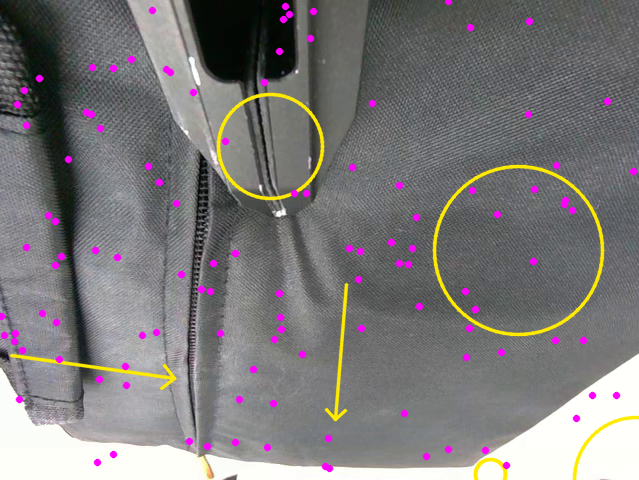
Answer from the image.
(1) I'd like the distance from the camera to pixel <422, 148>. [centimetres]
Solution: I'd say 9 cm.
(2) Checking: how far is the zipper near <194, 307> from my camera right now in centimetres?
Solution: Roughly 12 cm from the viewpoint.
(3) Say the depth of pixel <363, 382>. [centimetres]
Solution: Pixel <363, 382> sits about 16 cm away.
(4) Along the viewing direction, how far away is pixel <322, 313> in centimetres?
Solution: The depth is 12 cm.
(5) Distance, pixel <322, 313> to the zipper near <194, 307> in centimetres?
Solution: Straight line: 4 cm.
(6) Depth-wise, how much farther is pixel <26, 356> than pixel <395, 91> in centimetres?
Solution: My estimate is 5 cm.
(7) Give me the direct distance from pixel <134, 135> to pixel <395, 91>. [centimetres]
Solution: 6 cm or so.
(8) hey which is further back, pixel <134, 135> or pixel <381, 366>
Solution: I think pixel <381, 366>.
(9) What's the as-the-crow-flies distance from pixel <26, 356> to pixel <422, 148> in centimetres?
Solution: The distance is about 15 cm.
